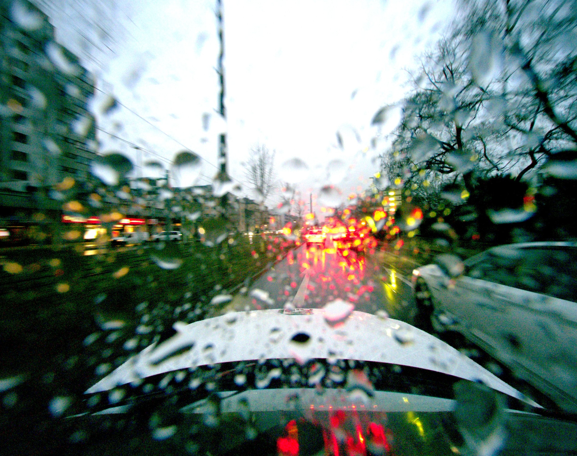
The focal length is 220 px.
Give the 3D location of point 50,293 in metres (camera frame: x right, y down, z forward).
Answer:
(-5.79, 1.58, 5.17)

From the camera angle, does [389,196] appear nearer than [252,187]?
No

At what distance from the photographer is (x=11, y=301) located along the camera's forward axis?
4.57m

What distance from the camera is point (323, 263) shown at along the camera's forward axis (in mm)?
18565

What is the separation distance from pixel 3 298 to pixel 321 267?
16607 mm

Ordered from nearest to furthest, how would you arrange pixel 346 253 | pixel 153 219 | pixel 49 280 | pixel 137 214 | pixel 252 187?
pixel 49 280 < pixel 252 187 < pixel 346 253 < pixel 137 214 < pixel 153 219

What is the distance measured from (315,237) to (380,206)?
30.0 feet

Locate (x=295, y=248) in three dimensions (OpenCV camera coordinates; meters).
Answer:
(0.24, 1.58, 15.97)

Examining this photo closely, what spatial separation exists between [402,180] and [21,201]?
42494mm

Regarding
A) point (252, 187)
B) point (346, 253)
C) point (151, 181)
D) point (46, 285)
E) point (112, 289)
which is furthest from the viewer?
point (151, 181)

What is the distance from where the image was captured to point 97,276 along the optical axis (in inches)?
273

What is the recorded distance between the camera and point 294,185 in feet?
75.0

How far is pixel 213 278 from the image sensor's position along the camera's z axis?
6.18 meters

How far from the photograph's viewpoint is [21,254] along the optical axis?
2149 centimetres

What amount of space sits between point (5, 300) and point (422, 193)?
2605 centimetres

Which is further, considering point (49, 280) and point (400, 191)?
point (400, 191)

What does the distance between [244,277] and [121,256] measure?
10612mm

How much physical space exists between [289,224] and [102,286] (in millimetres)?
17902

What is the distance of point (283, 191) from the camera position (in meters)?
23.1

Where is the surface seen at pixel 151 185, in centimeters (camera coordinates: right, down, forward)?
(-1425, -407, 2180)

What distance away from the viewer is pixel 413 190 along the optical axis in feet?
72.1

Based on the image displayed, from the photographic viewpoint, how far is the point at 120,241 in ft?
98.2

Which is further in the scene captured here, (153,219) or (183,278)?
(153,219)
